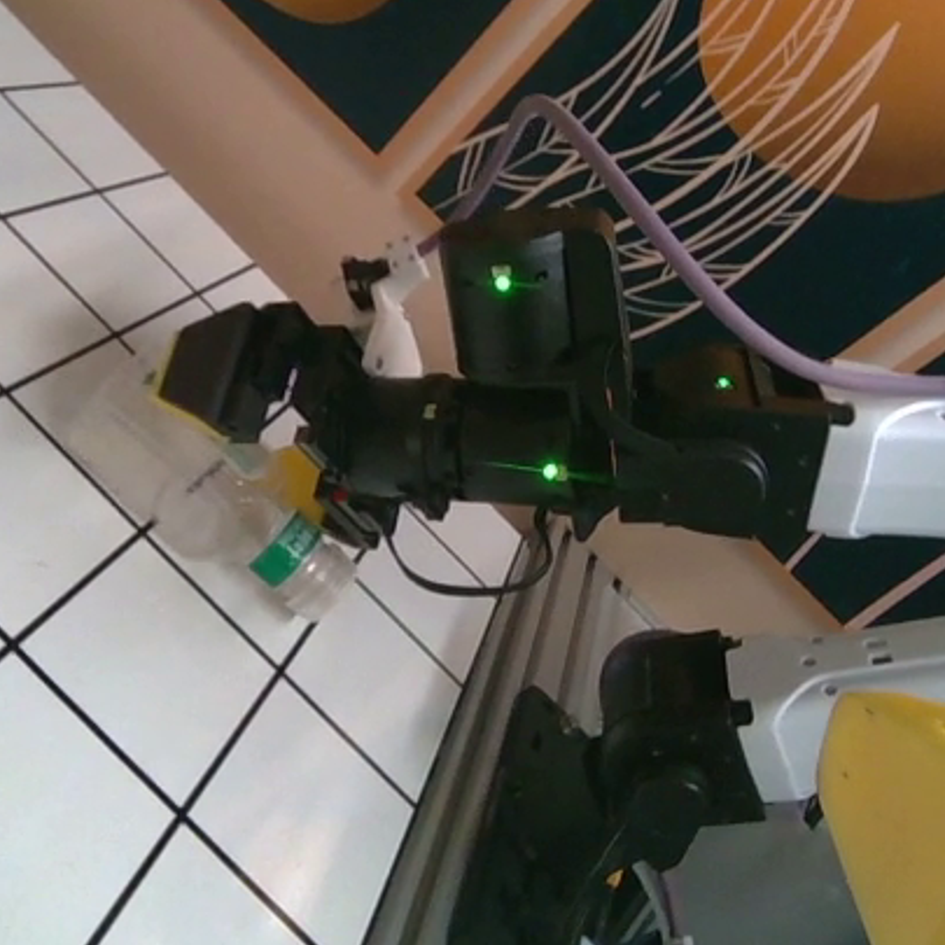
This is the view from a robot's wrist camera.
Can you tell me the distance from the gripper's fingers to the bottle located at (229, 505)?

approx 43.9 centimetres

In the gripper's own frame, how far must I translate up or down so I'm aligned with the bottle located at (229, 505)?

21.5 centimetres down

